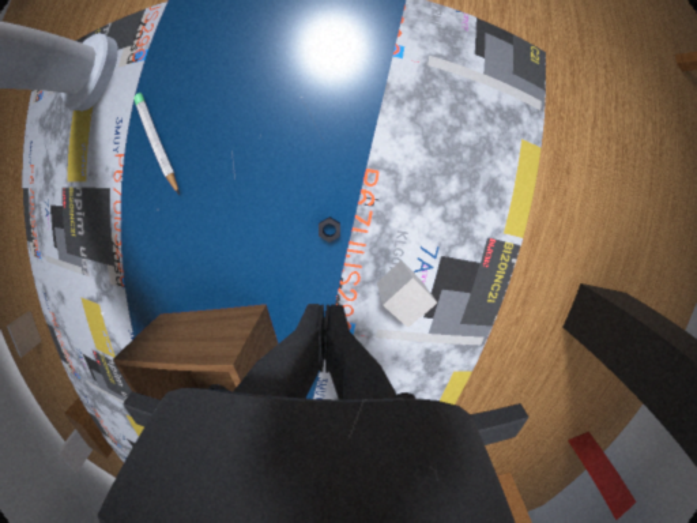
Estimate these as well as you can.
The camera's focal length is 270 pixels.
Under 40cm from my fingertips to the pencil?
yep
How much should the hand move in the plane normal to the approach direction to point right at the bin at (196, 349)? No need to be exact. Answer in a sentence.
Move the gripper 10cm to the left and 6cm down.
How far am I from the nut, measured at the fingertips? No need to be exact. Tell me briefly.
11cm from the fingertips.
